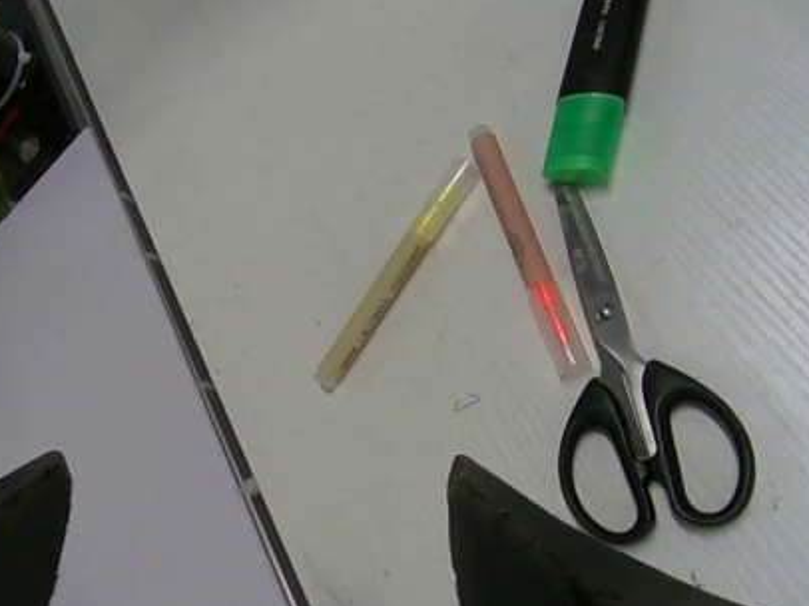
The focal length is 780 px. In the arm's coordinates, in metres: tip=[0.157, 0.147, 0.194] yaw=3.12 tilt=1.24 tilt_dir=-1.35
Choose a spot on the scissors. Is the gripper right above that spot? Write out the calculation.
Scissors: pixel (628, 405)
Spot straight below the gripper: (543, 544)
Error right in the picture: about 0.037 m
Error up in the picture: about 0.048 m
Picture right, in the arm's axes = (cos(yaw), sin(yaw)) = (cos(3.12), sin(3.12)) = (-1.000, 0.022)
Picture up, in the arm's axes = (-sin(yaw), cos(yaw)) = (-0.022, -1.000)
Move = error right * picture right + error up * picture up = 0.037 * (-1.000, 0.022) + 0.048 * (-0.022, -1.000) = (-0.038, -0.047) m
New position = tip + move = (0.157, 0.147) + (-0.038, -0.047) = (0.119, 0.100) m
Distance to move = sqrt((-0.038)^2 + (-0.047)^2) = 0.060 m
Lined up (within 0.02 m)? 0.060 >= 0.02, so no
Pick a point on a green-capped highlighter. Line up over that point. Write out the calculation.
Green-capped highlighter: pixel (596, 76)
Spot straight below the gripper: (543, 544)
Error right in the picture: about 0.041 m
Error up in the picture: about 0.179 m
Picture right, in the arm's axes = (cos(yaw), sin(yaw)) = (cos(3.12), sin(3.12)) = (-1.000, 0.022)
Picture up, in the arm's axes = (-sin(yaw), cos(yaw)) = (-0.022, -1.000)
Move = error right * picture right + error up * picture up = 0.041 * (-1.000, 0.022) + 0.179 * (-0.022, -1.000) = (-0.045, -0.178) m
New position = tip + move = (0.157, 0.147) + (-0.045, -0.178) = (0.112, -0.031) m
Distance to move = sqrt((-0.045)^2 + (-0.178)^2) = 0.184 m
Lined up before the move (within 0.02 m)? 0.184 >= 0.02, so no
